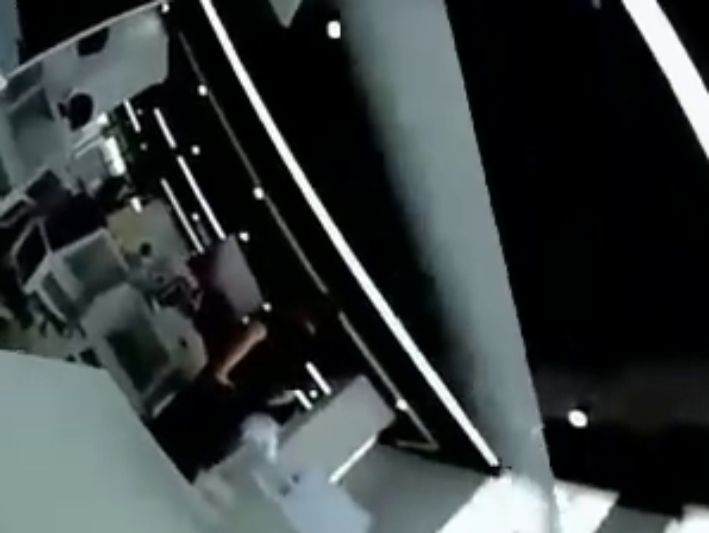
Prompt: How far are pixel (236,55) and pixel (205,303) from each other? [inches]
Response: Close to 100.9 inches.

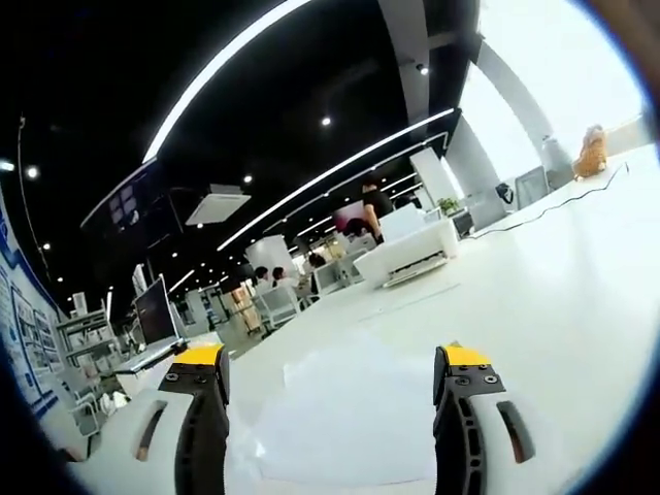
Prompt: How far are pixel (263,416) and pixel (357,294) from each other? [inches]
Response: Close to 28.3 inches.

